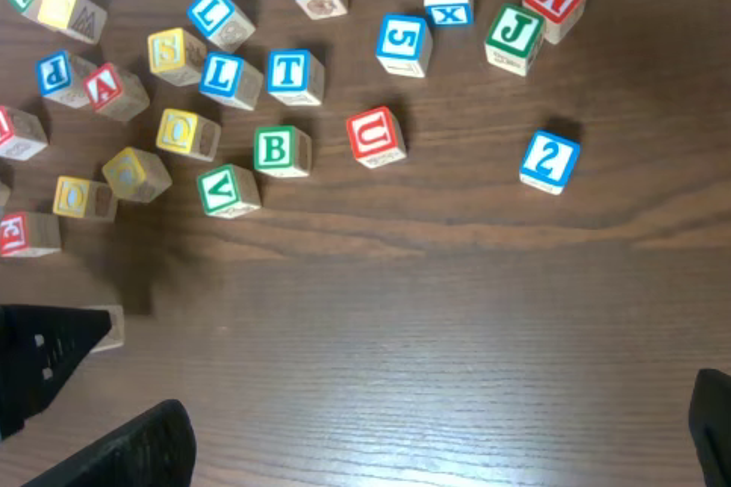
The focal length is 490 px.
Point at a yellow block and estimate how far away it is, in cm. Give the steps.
Position in the image: (177, 127)
Edge pixels: (172, 150), (182, 110)
Size in the image = sqrt((182 - 172)^2 + (150 - 110)^2) = 41 px
Actual size ≈ 3.0 cm
Depth = focal length * actual size / size in the image = 490 * 3.0 / 41 = 35.9 cm
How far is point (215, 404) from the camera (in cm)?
37.7
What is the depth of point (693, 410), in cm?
9.4
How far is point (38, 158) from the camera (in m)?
0.421
